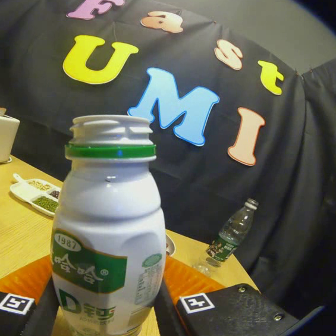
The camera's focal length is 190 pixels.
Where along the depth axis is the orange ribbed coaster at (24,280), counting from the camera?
About 6.7 centimetres.
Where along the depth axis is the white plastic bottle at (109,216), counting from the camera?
About 6.7 centimetres.
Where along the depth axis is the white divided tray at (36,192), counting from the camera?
About 38.4 centimetres.
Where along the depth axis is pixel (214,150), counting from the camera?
About 80.4 centimetres.
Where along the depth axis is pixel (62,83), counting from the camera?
About 67.5 centimetres.
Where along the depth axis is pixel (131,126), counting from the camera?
About 7.6 centimetres.
